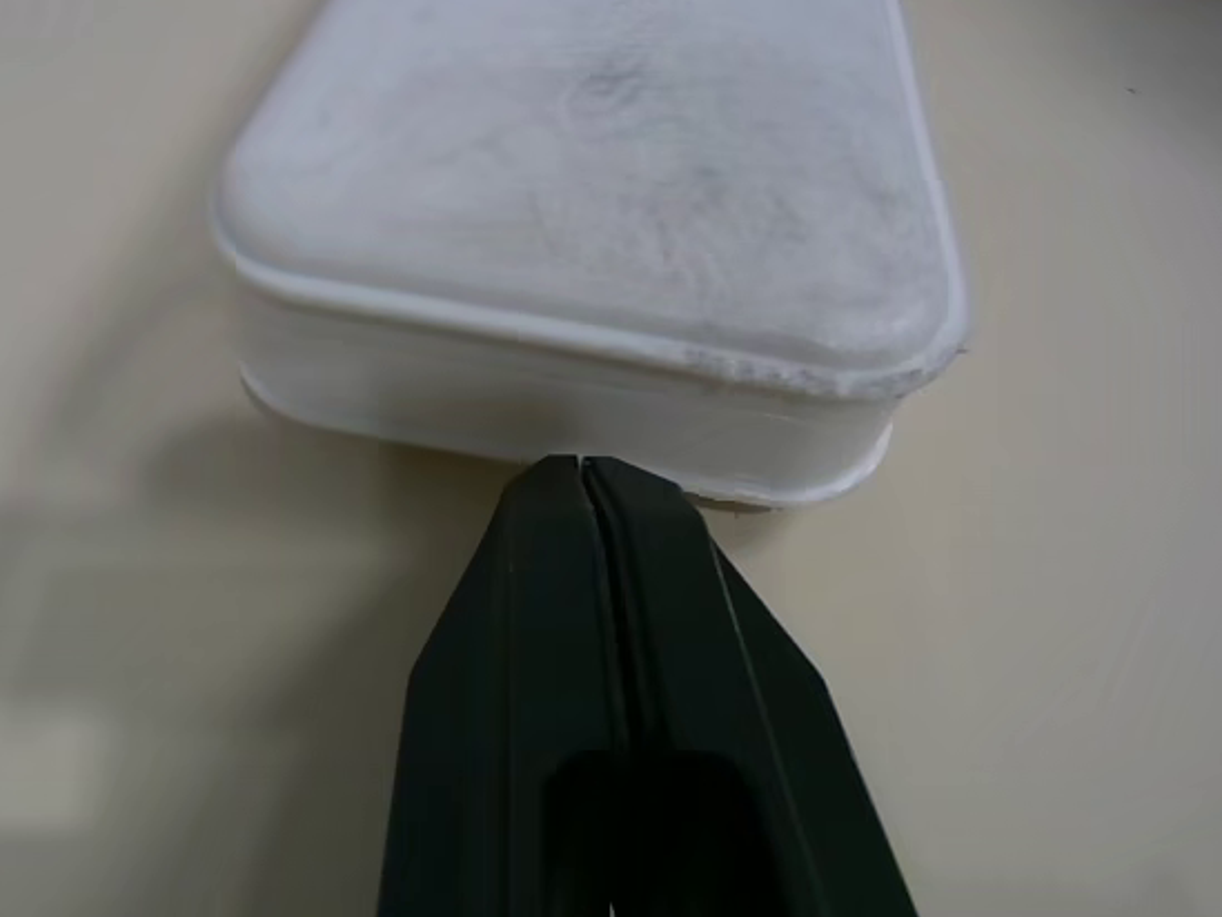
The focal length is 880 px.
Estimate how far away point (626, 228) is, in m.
0.089
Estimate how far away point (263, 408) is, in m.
0.118
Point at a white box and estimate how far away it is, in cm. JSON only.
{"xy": [557, 196], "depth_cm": 9.1}
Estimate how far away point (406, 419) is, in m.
0.099
